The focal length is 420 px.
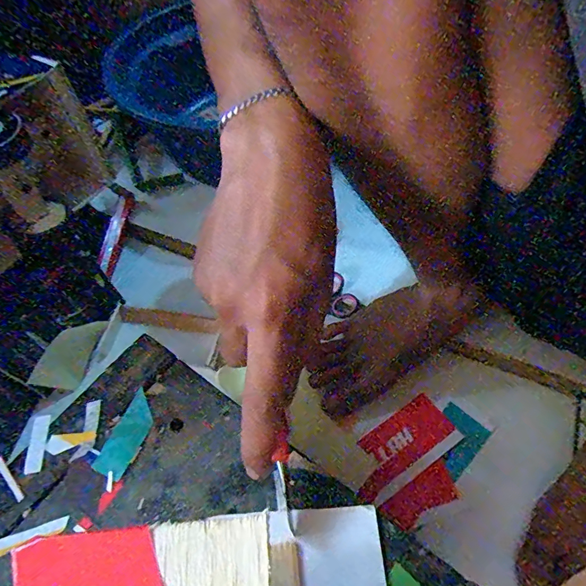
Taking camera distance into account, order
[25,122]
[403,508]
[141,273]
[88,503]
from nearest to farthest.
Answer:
[88,503] → [25,122] → [403,508] → [141,273]

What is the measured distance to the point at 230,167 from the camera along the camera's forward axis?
21.4 cm

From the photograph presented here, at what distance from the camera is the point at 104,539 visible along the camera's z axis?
221 mm

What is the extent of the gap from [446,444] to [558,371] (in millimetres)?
145

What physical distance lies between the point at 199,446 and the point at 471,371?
330mm

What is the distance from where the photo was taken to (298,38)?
208 mm

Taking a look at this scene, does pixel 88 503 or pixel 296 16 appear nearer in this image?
pixel 296 16

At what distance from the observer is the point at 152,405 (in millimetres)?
258

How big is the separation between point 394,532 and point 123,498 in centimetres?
14.9

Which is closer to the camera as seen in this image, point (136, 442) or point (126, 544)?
point (126, 544)

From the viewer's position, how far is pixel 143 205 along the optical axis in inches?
23.00

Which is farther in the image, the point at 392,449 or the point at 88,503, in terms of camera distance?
the point at 392,449

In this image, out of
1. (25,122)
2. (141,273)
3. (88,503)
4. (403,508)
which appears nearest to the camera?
(88,503)

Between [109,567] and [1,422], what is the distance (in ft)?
0.923

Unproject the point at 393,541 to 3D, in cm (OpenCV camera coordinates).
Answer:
(5.3, 13.0, 21.9)

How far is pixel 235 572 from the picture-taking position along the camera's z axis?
0.312 feet

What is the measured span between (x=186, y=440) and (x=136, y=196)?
1.382 feet

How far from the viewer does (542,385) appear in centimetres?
44.5

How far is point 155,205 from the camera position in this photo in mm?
598

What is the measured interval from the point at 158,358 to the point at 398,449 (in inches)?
11.05

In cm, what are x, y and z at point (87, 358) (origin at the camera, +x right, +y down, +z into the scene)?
(-23.8, 7.6, 48.0)

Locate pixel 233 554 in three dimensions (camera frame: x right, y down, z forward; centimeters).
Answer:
(-1.4, 6.1, 9.7)

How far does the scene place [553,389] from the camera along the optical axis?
44.4cm
